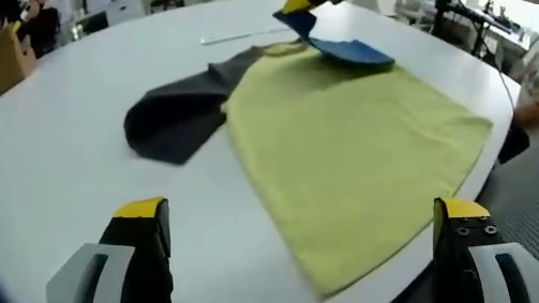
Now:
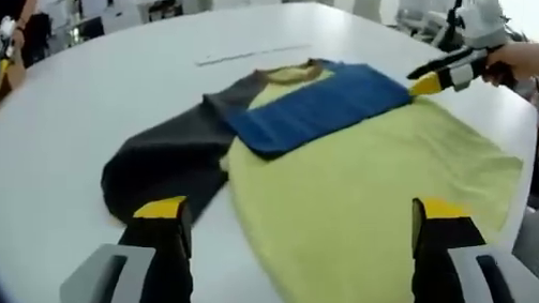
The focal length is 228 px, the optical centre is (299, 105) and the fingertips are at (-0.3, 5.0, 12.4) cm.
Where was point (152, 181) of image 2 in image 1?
[166, 124]
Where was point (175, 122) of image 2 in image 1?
[185, 81]
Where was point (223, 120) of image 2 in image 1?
[224, 81]
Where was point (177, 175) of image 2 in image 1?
[186, 118]
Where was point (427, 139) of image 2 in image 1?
[399, 97]
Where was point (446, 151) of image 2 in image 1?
[415, 107]
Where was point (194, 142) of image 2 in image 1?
[202, 92]
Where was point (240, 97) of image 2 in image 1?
[239, 66]
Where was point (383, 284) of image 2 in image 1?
[359, 211]
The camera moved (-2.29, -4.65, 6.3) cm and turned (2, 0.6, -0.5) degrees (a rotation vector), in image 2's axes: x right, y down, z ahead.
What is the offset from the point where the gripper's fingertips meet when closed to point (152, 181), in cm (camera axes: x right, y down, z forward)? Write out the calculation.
In image 1: (166, 124)
Lens distortion: too large to triangulate
Estimated depth ≈ 18.6 cm
Right of the camera ≈ -14.8 cm
Down from the camera ≈ 7.7 cm
From the fingertips = (right, down, depth) − fingertips = (-14.8, 7.7, 18.6) − (-0.3, 5.0, 12.4) = (-14.5, 2.7, 6.2) cm
Between the fingers? no
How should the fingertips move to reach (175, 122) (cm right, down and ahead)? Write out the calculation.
In image 1: (185, 81)
Lens distortion: too large to triangulate
Estimated depth ≈ 24.6 cm
Right of the camera ≈ -15.0 cm
Down from the camera ≈ 2.1 cm
From the fingertips = (right, down, depth) − fingertips = (-15.0, 2.1, 24.6) − (-0.3, 5.0, 12.4) = (-14.7, -2.9, 12.2) cm
Between the fingers? no
